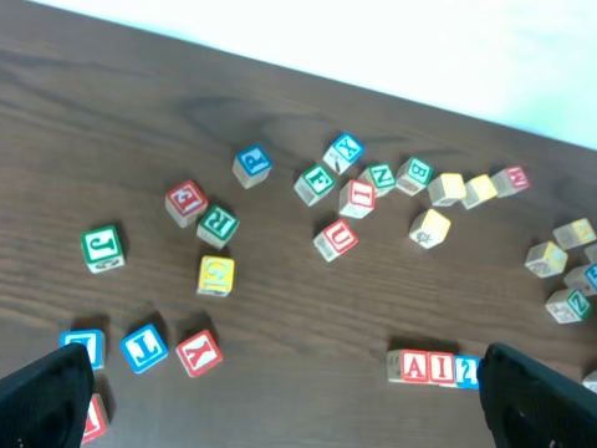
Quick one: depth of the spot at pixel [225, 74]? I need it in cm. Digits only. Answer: 48.9
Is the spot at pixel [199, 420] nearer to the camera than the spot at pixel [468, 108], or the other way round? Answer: spot at pixel [199, 420]
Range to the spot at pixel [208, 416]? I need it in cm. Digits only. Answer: 35.6
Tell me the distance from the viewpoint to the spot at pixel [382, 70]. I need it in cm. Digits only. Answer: 52.3
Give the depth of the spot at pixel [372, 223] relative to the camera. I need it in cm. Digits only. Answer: 47.8
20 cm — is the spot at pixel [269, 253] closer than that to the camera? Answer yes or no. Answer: No.
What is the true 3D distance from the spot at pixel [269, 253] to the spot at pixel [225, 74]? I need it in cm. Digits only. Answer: 23.0
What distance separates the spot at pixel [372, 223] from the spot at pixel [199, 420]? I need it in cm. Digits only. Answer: 27.6
